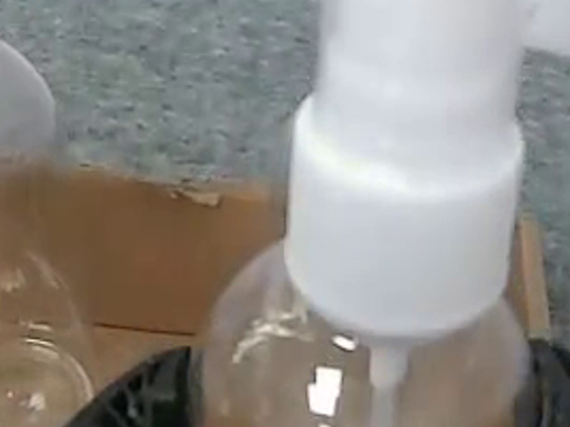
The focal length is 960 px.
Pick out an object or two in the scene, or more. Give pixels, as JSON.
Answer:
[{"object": "capped bottle", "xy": [378, 306]}]

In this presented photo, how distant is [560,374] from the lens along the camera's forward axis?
0.114 meters

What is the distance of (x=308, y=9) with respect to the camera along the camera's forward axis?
356 millimetres

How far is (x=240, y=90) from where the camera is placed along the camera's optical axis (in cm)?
33.1

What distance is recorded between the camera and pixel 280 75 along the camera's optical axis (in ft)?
1.101

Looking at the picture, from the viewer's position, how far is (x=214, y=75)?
1.102ft

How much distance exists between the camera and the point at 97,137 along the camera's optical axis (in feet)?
1.042

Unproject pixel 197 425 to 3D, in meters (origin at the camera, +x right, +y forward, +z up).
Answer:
(-0.010, 0.118, -0.025)

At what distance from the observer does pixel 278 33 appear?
34.9 centimetres

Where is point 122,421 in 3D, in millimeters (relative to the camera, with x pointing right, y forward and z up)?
(-18, 111, -23)

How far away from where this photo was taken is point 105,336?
0.248 metres
